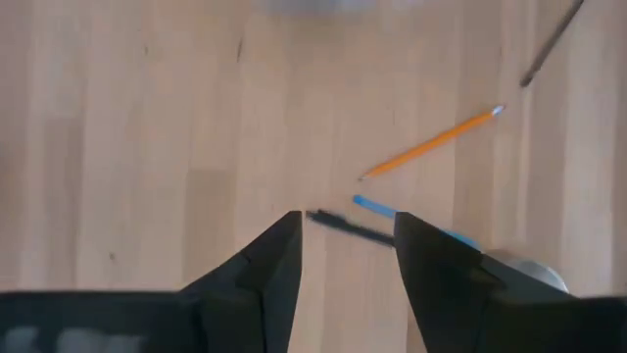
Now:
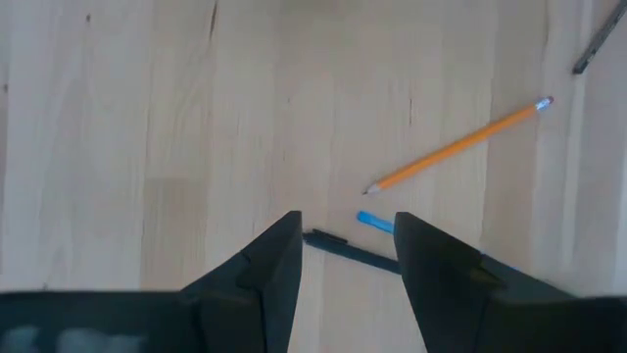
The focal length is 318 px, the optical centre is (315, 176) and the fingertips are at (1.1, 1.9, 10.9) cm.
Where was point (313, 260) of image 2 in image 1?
[318, 236]
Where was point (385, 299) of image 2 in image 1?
[378, 270]
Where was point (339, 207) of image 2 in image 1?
[338, 191]
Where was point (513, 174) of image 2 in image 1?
[477, 166]
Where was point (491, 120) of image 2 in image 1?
[457, 122]
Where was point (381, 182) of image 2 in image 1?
[371, 172]
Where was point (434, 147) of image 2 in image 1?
[413, 144]
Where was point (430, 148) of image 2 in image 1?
[410, 145]
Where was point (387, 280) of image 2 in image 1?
[379, 253]
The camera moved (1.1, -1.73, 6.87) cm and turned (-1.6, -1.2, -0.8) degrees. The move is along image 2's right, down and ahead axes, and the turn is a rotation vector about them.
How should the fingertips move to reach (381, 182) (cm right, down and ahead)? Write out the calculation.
Same point in image 1: (371, 172)
Lens distortion: small
Without the rotation = (371, 172) rotated by (1.6, 1.2, 0.8) degrees = (378, 164)
Disparity in y = 164 - 182 = -18 px
Pixels from centre = 164 - 176 = -12 px
Depth = (focal length * move down - pixels from centre * move ahead) / disparity = (318 * (-1.73) - (-12) * 6.87) / (-18) = (-550.14 - (-82.44)) / (-18) = -467.7 / (-18) = 26.0 cm
Right of the camera = (x - centre x) * depth / focal length = (381 - 315) * 26.0 / 318 = 5.4 cm
Down from the camera = (y - centre y) * depth / focal length = (182 - 176) * 26.0 / 318 = 0.5 cm
From the fingertips = (right, down, depth) - fingertips = (5.4, 0.5, 26.0) - (1.1, 1.9, 10.9) = (4.3, -1.4, 15.1) cm
Between the fingers? no
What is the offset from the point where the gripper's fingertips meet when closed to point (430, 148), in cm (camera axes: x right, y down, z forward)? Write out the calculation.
Same point in image 1: (410, 145)
Lens distortion: small, but there's too little parallax to triangulate reliably
Estimated depth ≈ 27.0 cm
Right of the camera = (x - centre x) * depth / focal length = (430 - 315) * 27.0 / 318 = 9.8 cm
Down from the camera = (y - centre y) * depth / focal length = (148 - 176) * 27.0 / 318 = -2.4 cm
From the fingertips = (right, down, depth) - fingertips = (9.8, -2.4, 27.0) - (1.1, 1.9, 10.9) = (8.7, -4.3, 16.1) cm
Between the fingers? no
